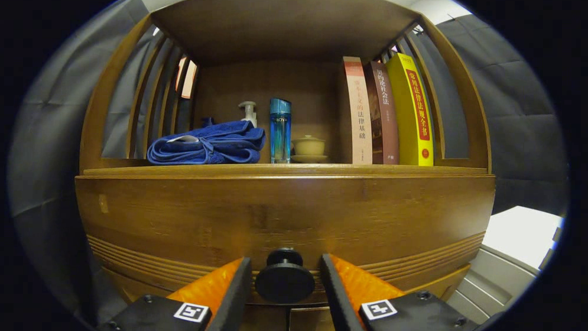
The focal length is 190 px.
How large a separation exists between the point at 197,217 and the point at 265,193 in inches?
2.36

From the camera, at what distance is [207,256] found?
130 mm

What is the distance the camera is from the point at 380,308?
0.055m

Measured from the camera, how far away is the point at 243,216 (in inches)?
5.29

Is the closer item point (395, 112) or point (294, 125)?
point (395, 112)

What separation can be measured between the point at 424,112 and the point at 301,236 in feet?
1.107

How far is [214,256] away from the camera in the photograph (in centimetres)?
13.0

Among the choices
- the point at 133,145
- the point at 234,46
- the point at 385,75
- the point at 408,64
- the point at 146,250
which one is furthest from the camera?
the point at 234,46

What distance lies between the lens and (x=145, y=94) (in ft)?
0.901

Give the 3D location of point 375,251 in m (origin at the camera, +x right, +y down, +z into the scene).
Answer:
(0.072, 0.083, 0.140)

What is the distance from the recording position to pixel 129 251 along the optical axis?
0.123 metres

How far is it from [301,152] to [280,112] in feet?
0.414

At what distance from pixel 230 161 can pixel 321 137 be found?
1.024 ft

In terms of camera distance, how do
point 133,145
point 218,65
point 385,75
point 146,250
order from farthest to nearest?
point 218,65, point 385,75, point 133,145, point 146,250

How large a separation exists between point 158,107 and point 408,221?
1.589 feet

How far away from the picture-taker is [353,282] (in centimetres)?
9.3

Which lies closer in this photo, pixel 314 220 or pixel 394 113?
pixel 314 220

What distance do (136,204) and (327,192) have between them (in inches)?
6.58

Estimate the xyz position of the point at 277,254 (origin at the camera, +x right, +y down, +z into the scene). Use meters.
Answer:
(-0.012, 0.076, 0.130)

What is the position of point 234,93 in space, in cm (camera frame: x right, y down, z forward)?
(-16.8, -24.5, 51.3)

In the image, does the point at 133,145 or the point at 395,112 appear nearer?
the point at 133,145

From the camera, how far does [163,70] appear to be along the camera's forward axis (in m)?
0.315

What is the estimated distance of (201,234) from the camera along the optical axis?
0.131 meters
